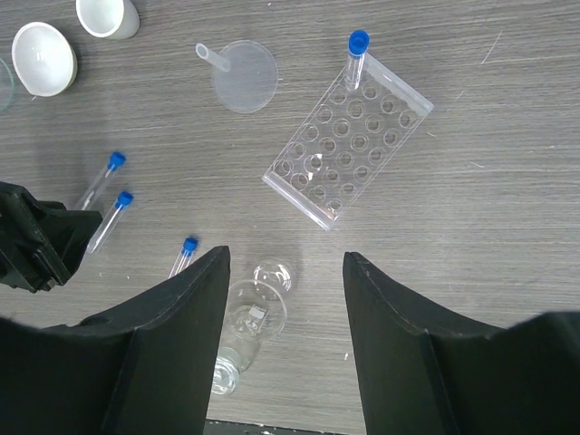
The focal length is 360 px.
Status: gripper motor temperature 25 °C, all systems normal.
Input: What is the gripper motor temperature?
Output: The gripper motor temperature is 25 °C.
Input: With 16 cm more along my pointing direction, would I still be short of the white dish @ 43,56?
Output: yep
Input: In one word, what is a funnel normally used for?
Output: Pouring
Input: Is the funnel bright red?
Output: No, the funnel is clear.
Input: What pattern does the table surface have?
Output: Grey wood grain
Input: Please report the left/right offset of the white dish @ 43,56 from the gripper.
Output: left by 23.9 cm
